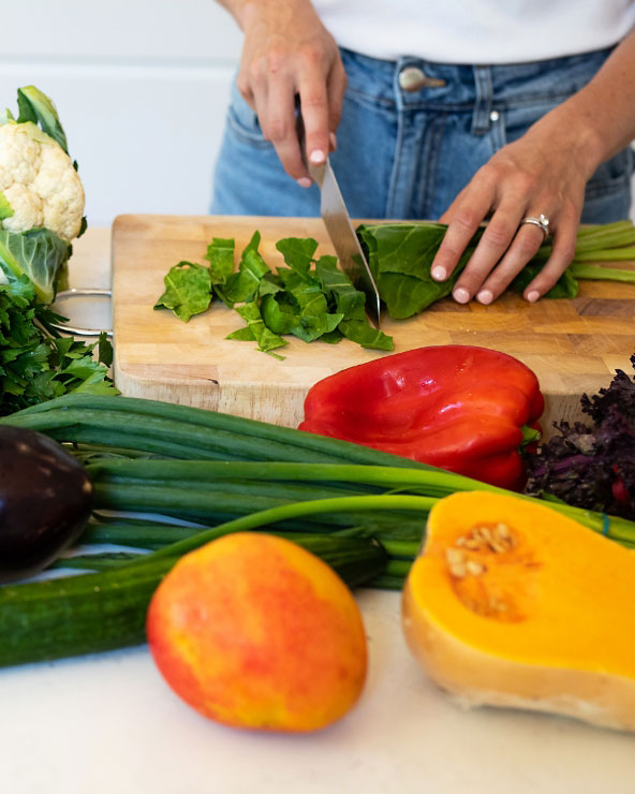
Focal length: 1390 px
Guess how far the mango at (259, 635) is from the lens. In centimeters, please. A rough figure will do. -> The camera is separated from the mango at (259, 635) by 60 centimeters.
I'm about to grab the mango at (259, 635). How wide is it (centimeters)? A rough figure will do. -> The mango at (259, 635) is approximately 8 centimeters in width.
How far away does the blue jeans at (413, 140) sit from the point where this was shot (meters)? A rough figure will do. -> The distance from the camera to the blue jeans at (413, 140) is 1.04 meters.
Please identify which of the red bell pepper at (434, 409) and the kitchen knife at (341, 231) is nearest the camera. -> The nearer to the camera, of the red bell pepper at (434, 409) and the kitchen knife at (341, 231), is the red bell pepper.
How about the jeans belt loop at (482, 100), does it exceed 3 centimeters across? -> no
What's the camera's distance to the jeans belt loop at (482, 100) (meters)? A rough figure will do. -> The distance between the lens and the jeans belt loop at (482, 100) is 1.01 meters.
